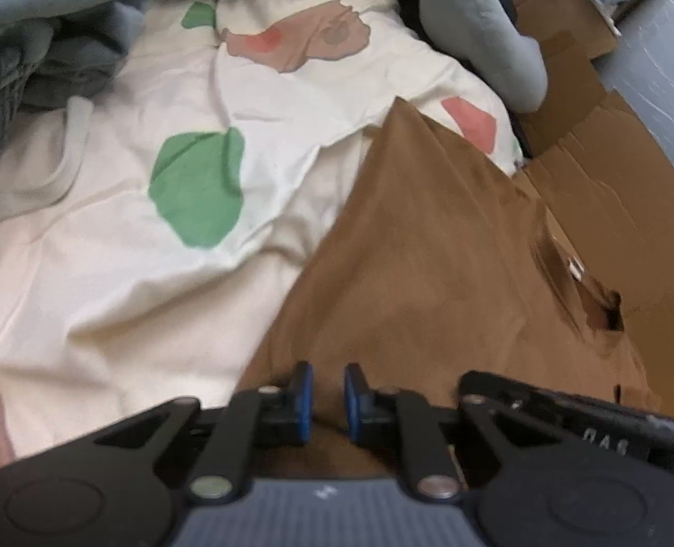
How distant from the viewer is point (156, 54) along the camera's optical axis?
0.211 m

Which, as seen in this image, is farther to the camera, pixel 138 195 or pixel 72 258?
pixel 138 195

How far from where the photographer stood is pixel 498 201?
12.33 inches

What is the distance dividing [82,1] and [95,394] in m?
0.155

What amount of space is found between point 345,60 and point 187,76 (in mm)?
141

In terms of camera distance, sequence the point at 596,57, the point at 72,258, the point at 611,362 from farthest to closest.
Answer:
the point at 596,57 → the point at 611,362 → the point at 72,258

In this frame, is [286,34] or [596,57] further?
[596,57]

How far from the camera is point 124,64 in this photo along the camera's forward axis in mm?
192

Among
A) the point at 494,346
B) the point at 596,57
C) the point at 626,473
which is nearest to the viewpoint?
the point at 626,473

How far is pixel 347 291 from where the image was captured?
0.180 metres

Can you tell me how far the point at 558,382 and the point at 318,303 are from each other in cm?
21.6

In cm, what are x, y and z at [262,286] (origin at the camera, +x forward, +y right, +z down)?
(17.4, -3.4, 0.6)

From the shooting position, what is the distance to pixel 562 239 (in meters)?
0.513

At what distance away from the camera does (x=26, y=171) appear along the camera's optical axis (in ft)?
0.404

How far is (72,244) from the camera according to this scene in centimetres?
12.5

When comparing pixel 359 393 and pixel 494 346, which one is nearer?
pixel 359 393

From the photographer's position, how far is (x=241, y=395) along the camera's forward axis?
94mm

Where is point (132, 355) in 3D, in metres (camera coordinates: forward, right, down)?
(0.128, -0.076, 0.030)

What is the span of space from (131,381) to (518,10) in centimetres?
64.4

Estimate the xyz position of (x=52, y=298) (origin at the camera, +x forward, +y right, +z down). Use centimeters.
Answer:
(10.9, -10.0, 0.9)

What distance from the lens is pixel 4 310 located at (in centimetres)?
10.0

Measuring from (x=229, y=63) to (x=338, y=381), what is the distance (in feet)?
0.698

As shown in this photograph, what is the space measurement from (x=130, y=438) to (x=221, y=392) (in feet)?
0.236
